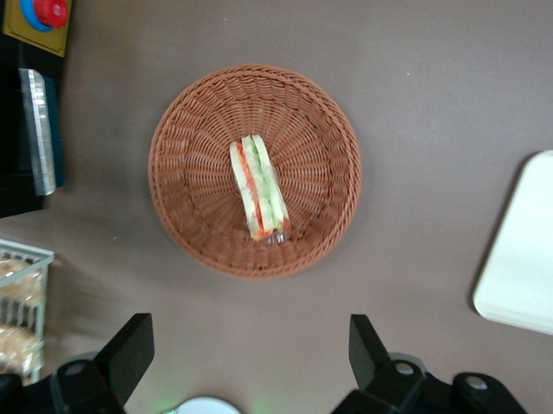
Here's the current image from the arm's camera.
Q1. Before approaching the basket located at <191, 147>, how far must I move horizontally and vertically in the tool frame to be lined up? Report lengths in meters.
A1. 0.12 m left, 0.09 m up

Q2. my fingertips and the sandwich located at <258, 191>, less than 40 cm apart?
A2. Yep

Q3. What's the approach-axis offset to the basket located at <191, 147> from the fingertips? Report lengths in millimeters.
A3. 361 mm

